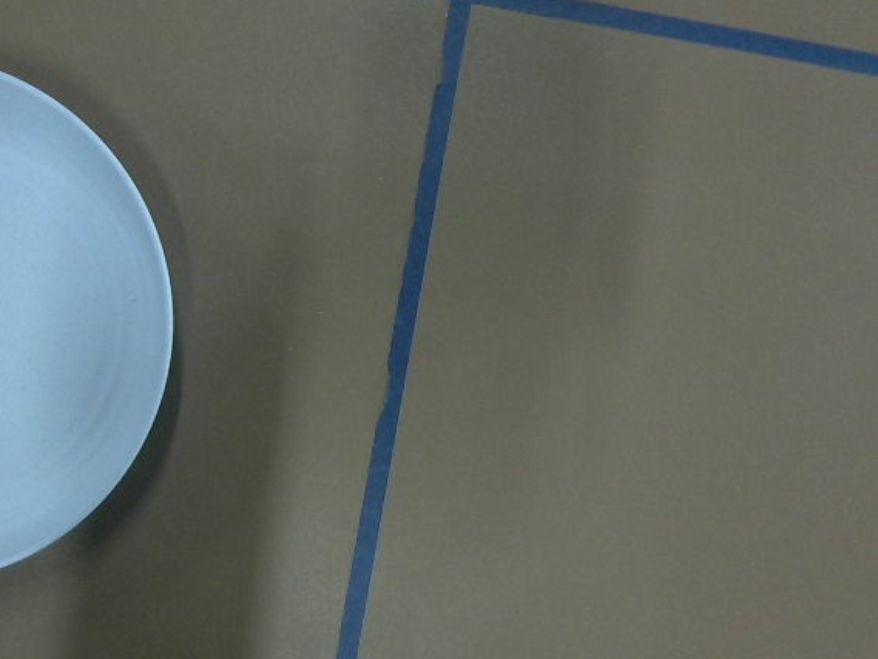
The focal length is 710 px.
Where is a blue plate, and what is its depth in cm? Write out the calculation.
Position in the image: (0, 314)
Edge pixels: (32, 87), (32, 554)
Size in pixels = 554 - 87 = 467 px
Real size ≈ 20.5 cm
Distance from the camera = focal length × real size / size in pixels = 710 × 20.5 / 467 = 31.2 cm
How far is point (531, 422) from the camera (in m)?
0.339
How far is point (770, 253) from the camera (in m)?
0.339
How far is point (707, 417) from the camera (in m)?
0.340
